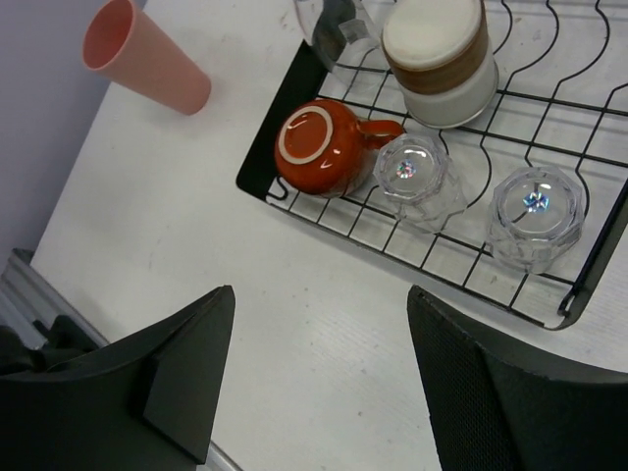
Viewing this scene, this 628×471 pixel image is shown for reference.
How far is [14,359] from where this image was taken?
39.0cm

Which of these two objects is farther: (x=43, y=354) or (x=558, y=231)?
(x=43, y=354)

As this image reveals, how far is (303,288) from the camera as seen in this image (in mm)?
386

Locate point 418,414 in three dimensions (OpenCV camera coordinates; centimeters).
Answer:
(7.9, 14.2, 31.5)

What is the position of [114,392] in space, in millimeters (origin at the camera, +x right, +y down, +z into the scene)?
(-35, 25, 65)

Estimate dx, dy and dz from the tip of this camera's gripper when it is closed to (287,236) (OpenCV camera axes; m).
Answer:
(-0.034, -0.023, 0.257)

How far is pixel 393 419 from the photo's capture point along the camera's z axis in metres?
0.323

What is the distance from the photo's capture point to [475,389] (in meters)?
0.082

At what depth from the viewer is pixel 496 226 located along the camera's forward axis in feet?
0.774

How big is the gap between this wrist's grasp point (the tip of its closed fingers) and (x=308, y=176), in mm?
178

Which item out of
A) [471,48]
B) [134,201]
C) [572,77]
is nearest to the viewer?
[471,48]

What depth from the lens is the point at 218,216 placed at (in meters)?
0.456

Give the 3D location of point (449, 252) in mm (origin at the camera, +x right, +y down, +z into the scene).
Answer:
(108, 9, 325)

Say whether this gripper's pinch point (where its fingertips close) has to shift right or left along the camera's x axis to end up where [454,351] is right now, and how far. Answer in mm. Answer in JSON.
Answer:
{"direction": "right", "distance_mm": 34}

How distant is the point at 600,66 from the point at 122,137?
23.11 inches

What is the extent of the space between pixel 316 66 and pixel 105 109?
0.416m

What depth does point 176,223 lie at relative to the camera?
1.593 ft

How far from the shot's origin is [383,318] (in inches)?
13.53

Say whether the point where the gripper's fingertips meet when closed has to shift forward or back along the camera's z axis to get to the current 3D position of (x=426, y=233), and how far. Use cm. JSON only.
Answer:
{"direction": "forward", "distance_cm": 16.5}

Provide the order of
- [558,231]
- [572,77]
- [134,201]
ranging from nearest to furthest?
[558,231]
[572,77]
[134,201]

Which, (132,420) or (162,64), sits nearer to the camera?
(132,420)

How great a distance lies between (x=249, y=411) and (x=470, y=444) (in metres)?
0.343

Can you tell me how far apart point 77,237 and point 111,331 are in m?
0.172

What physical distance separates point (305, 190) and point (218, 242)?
16.6 centimetres

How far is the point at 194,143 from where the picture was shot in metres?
0.499

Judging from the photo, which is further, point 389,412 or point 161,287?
point 161,287

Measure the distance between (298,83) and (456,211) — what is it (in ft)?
0.626
